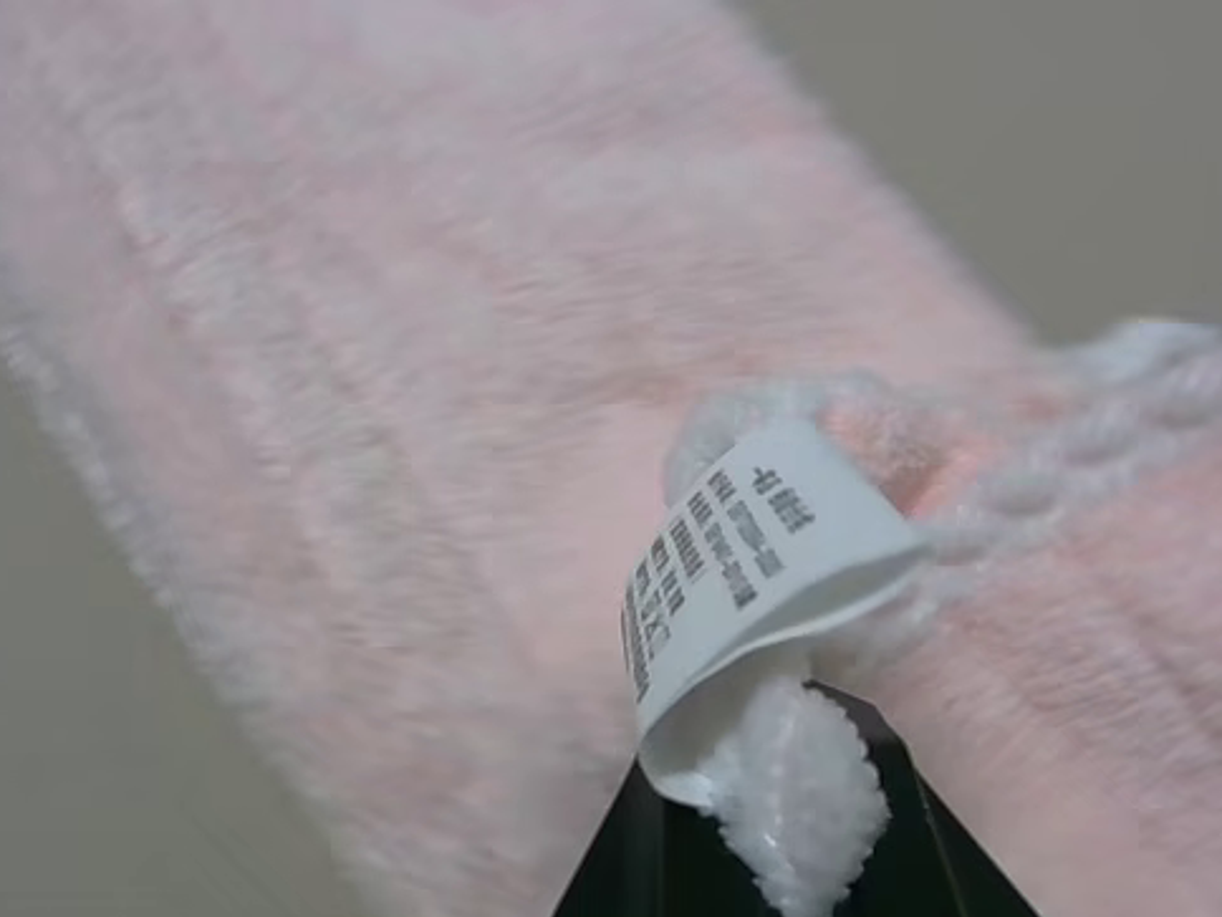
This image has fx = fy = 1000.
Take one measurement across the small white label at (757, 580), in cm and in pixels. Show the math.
Actual span ≈ 2.7 cm
Endpoints: (636, 719), (858, 467)
Span in the image = √((858 − 636)² + (719 − 467)²) = 336 px
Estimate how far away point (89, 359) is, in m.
0.119
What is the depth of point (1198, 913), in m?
0.092
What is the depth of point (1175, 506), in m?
0.101
